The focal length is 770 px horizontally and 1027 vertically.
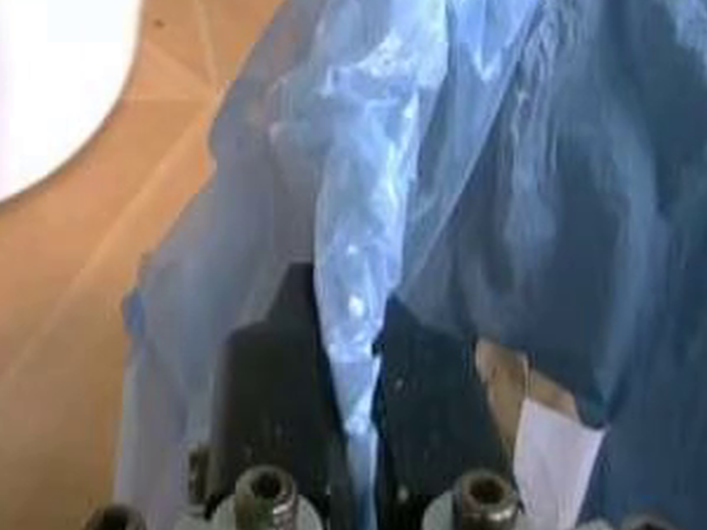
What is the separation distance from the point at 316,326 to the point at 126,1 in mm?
375

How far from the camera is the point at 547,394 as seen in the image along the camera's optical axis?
0.28 m

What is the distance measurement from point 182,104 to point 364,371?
0.46 meters

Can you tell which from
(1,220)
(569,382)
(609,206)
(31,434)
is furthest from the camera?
(1,220)

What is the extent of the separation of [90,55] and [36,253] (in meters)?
0.10

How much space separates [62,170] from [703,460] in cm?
38.8

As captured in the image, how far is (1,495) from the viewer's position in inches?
15.22

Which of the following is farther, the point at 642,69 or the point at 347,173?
the point at 642,69

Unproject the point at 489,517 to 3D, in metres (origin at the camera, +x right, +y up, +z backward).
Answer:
(0.016, -0.022, -0.091)

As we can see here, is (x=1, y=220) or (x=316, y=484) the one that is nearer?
(x=316, y=484)

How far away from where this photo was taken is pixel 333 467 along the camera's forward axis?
0.323ft

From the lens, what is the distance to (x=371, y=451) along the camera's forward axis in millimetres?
106

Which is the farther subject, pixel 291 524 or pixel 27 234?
pixel 27 234

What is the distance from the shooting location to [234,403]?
10.4 cm

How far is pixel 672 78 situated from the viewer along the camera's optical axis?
19.9 centimetres

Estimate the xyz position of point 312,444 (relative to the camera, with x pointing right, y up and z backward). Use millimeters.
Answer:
(-6, -18, -100)

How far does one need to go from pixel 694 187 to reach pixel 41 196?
0.39 meters

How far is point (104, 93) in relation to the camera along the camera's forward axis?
1.547ft

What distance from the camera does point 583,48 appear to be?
195 mm

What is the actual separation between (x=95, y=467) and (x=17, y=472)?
4.2 centimetres

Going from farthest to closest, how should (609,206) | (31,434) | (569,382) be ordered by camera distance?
(31,434), (569,382), (609,206)

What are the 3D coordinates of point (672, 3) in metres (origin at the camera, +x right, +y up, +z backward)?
(0.073, 0.045, -0.187)

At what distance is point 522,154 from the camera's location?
214mm
